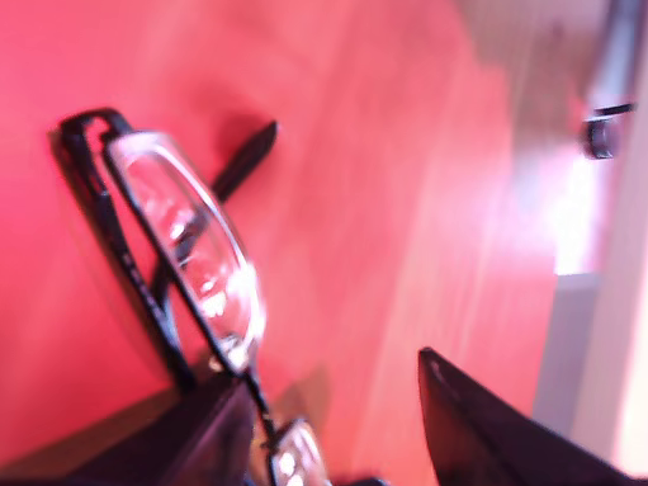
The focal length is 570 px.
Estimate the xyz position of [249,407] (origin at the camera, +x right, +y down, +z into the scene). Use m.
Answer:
(-0.016, 0.034, 0.119)

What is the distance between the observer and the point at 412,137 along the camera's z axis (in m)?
0.185

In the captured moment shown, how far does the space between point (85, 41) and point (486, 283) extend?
15.1 centimetres

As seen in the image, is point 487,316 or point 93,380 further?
point 487,316

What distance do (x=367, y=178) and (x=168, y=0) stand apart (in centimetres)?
7.2

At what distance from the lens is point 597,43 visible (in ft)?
0.887

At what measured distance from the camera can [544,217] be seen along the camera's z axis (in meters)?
0.236

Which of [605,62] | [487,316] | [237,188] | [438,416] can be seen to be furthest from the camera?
[605,62]

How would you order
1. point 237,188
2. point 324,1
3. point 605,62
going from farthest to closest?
1. point 605,62
2. point 324,1
3. point 237,188

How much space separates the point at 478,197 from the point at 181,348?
124 mm

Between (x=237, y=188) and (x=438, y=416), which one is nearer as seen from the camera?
(x=438, y=416)

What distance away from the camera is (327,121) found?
16.1cm

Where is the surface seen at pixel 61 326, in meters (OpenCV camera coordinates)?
(-0.052, 0.017, 0.113)

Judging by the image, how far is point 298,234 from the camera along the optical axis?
15.3cm

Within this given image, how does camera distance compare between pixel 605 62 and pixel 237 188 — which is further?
pixel 605 62

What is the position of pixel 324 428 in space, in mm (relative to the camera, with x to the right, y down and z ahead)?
(0, 51, 157)

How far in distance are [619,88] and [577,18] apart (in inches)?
1.92

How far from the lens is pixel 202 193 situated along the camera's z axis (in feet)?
0.417

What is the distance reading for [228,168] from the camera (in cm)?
13.9

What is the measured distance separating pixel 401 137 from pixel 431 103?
0.066 ft

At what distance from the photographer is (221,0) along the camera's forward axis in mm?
139

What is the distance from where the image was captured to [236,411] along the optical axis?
0.110m

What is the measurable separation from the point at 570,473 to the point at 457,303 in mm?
118
